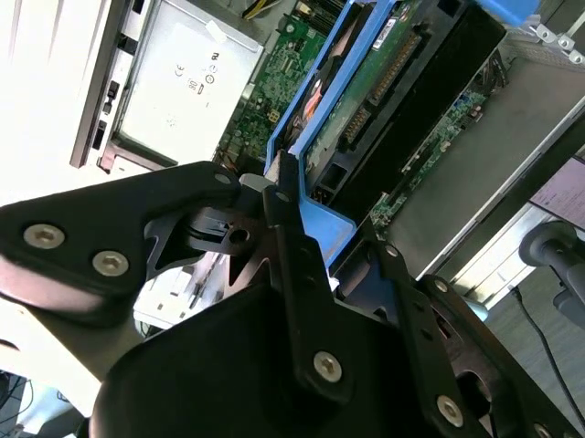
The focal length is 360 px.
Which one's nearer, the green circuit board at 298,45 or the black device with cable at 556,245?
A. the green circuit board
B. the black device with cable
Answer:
A.
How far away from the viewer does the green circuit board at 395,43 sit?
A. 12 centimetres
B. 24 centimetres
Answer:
A.
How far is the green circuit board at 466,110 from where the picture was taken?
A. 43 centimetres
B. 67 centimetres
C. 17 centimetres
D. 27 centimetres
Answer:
A.
